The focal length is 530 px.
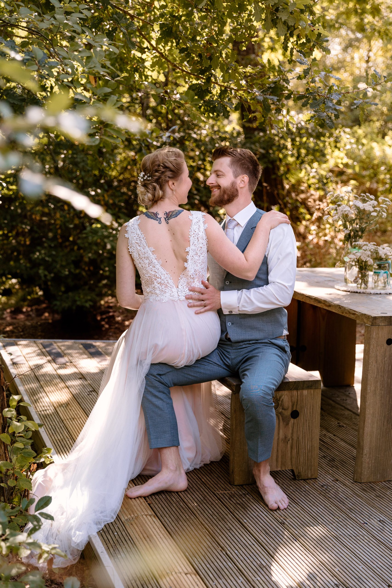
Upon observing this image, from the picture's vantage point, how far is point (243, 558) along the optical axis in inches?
83.3

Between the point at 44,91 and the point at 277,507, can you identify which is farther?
the point at 44,91

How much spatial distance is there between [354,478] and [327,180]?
4.47 meters

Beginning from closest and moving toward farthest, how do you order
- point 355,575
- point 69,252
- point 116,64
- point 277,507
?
1. point 355,575
2. point 277,507
3. point 116,64
4. point 69,252

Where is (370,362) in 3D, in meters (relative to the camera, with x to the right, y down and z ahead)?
(0.85, 0.33, 2.61)

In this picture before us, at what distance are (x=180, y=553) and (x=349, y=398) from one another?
2.20m

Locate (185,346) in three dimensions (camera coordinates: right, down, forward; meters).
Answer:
(-0.05, 0.25, 2.60)

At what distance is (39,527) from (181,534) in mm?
1003

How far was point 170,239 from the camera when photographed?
2633 millimetres

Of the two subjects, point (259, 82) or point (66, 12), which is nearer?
point (66, 12)

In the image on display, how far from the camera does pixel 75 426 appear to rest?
331cm

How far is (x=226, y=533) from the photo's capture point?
2.29 meters

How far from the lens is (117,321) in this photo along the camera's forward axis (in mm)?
7078

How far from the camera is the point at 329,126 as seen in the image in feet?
10.4

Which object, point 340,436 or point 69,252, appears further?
point 69,252

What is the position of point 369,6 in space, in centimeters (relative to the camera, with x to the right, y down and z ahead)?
(239, -396, 733)

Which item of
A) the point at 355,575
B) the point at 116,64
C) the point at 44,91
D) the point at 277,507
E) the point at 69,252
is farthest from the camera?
the point at 69,252

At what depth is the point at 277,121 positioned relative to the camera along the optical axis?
3701 mm

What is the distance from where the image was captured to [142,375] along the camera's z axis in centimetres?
261

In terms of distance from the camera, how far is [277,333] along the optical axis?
2.82 meters

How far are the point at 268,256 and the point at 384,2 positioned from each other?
6.34 meters

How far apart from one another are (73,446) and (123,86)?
234 centimetres

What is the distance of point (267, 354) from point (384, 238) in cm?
637
